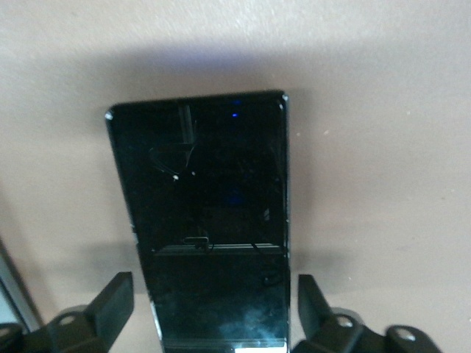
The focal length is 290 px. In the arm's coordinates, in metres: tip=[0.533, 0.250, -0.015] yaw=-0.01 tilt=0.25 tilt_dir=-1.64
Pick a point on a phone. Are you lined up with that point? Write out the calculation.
Phone: pixel (207, 221)
Going straight down, the gripper lands at: (218, 281)
Gap right in the image ≈ -0.002 m
Gap up in the image ≈ 0.052 m
Image right, in the arm's axes = (cos(yaw), sin(yaw)) = (cos(-0.01), sin(-0.01)) = (1.000, -0.010)
Image up, in the arm's axes = (-sin(yaw), cos(yaw)) = (0.010, 1.000)
Move = gap right × image right + gap up × image up = -0.002 × (1.000, -0.010) + 0.052 × (0.010, 1.000) = (-0.001, 0.052) m
Target = tip + move = (0.533, 0.250) + (-0.001, 0.052) = (0.532, 0.302) m
Distance to move = √((-0.001)² + 0.052²) = 0.052 m
Lined up (within 0.02 m)? 0.052 ≥ 0.02, so no
